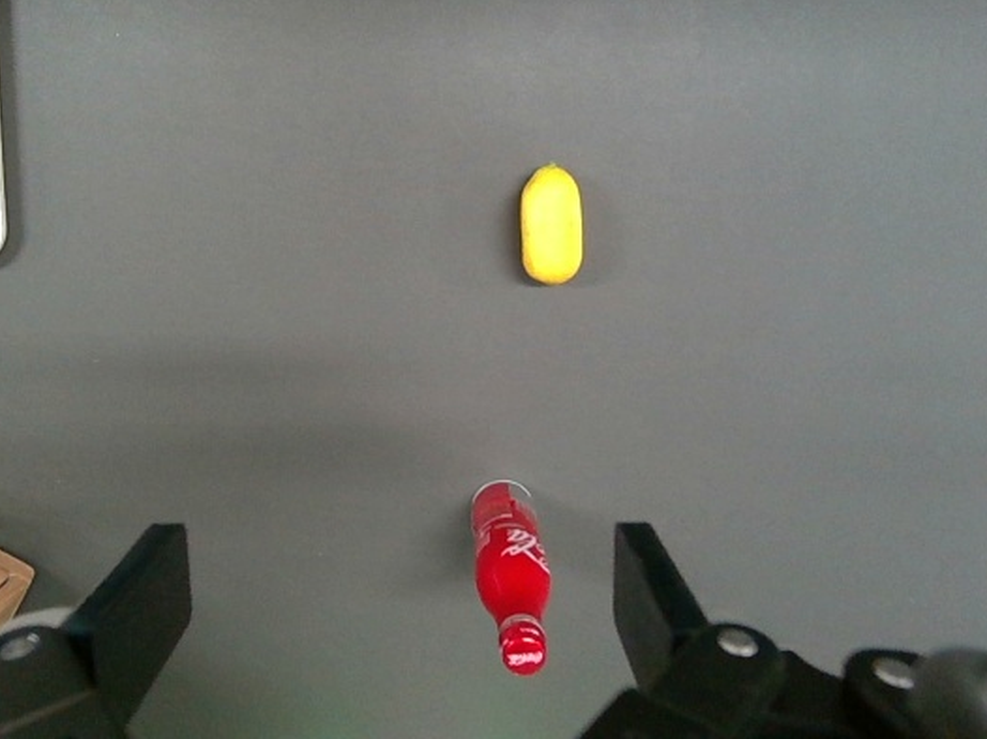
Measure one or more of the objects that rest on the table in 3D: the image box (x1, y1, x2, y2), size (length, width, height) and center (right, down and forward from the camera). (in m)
- red soda bottle: [471, 480, 550, 675]; [0.047, 0.041, 0.187]; [0.011, 0.133, 0.538] m

